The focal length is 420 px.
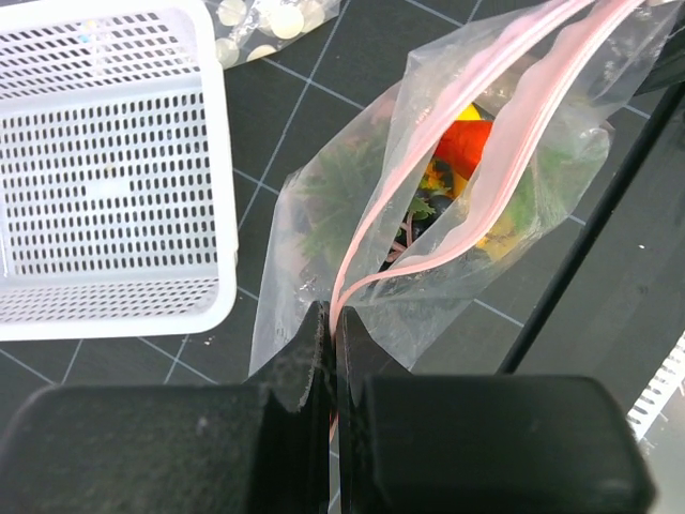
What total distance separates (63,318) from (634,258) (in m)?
0.500

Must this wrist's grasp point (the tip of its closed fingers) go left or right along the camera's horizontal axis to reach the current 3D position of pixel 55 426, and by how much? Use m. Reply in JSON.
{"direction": "left", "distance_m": 0.019}

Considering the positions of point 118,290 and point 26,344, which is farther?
point 26,344

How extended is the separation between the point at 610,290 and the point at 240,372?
365 millimetres

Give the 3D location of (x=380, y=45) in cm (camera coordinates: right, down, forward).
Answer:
(3.4, -19.8, 38.8)

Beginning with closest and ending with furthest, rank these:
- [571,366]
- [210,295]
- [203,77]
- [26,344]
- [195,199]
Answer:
[203,77] < [210,295] < [571,366] < [195,199] < [26,344]

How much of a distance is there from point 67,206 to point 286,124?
0.830 feet

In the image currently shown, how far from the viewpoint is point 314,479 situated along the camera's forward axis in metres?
0.067

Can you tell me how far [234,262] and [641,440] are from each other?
0.399m

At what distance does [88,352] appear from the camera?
462 mm

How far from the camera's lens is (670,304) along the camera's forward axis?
0.368m

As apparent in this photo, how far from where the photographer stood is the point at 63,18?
32.3 cm

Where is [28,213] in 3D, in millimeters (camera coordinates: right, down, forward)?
(-342, -49, 451)

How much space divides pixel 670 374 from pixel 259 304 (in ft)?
1.268

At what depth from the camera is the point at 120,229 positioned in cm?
44.1

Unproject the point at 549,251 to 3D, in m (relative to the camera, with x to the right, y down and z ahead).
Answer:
(0.189, -0.007, 0.383)

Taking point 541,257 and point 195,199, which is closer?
point 541,257

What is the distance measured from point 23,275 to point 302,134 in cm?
34.7

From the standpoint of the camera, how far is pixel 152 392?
0.110 ft

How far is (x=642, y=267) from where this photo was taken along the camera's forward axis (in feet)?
1.211

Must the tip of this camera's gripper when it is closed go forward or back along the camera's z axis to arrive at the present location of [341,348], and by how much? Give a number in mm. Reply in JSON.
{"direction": "back", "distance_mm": 49}

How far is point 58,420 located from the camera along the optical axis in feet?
0.105

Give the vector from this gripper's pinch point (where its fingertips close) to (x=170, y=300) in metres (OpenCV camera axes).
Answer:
(-0.150, 0.018, 0.222)

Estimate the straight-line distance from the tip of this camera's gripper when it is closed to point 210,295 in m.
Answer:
0.236

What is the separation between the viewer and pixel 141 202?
435 mm

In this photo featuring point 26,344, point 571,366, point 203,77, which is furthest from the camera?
point 26,344

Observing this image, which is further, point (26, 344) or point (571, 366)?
point (26, 344)
